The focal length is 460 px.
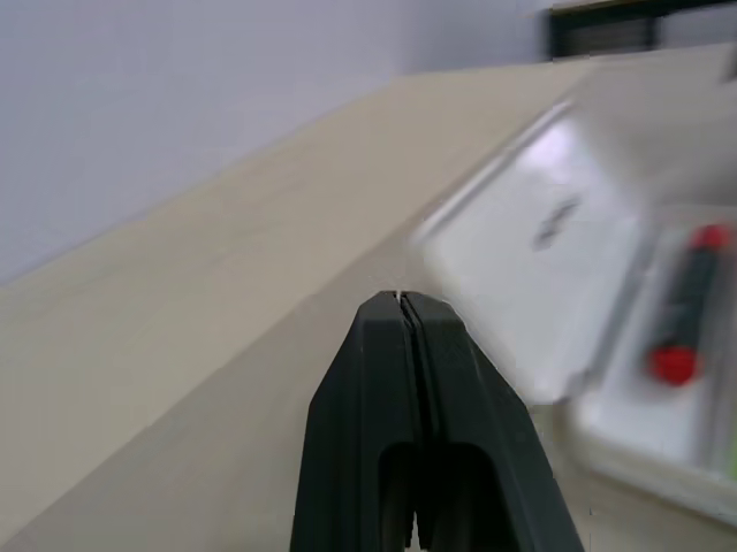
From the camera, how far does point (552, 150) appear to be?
24.5 cm

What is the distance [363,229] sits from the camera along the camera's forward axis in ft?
1.310

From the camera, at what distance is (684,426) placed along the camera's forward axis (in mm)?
169

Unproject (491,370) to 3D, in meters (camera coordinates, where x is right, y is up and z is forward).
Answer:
(0.019, -0.014, 0.070)

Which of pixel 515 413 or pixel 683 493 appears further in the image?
pixel 683 493

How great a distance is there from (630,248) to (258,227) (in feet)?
1.108

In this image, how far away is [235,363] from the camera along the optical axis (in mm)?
276

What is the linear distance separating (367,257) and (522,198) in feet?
0.514

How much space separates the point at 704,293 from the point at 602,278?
0.045 m

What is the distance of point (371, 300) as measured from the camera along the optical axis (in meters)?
0.086

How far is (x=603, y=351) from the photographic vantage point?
0.687 ft

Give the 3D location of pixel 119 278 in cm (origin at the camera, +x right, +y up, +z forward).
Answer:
(-24.5, -0.1, 44.4)

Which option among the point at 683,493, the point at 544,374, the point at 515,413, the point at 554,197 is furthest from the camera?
the point at 554,197

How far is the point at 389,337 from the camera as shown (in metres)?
0.072

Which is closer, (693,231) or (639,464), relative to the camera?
(639,464)

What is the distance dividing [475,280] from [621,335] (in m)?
0.094

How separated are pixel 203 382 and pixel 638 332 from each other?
0.235 m

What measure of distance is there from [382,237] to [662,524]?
271 mm

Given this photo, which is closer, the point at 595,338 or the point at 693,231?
the point at 595,338

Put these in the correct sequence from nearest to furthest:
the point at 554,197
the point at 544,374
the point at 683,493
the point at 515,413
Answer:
the point at 515,413
the point at 683,493
the point at 544,374
the point at 554,197

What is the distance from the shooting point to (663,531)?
14.2cm

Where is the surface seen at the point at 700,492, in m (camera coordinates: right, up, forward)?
(0.111, -0.072, 0.148)

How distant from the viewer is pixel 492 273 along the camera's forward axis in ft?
0.596
